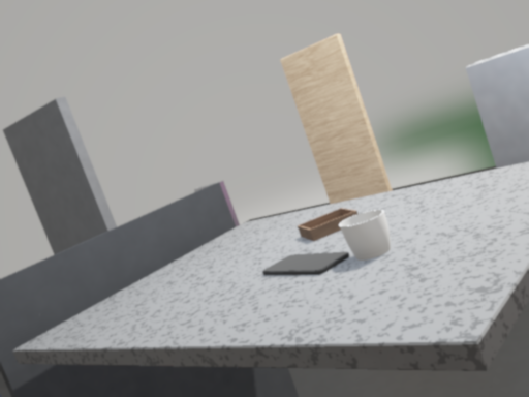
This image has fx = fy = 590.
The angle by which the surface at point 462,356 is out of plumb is 0 deg.
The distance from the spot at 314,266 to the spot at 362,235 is 100 mm.
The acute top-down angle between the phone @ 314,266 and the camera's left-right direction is 51 deg.
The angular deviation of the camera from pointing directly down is 83 deg.
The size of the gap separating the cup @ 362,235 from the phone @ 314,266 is 12 mm.
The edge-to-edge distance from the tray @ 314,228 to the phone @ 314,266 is 90 mm.
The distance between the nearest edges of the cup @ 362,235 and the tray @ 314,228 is 198 mm.
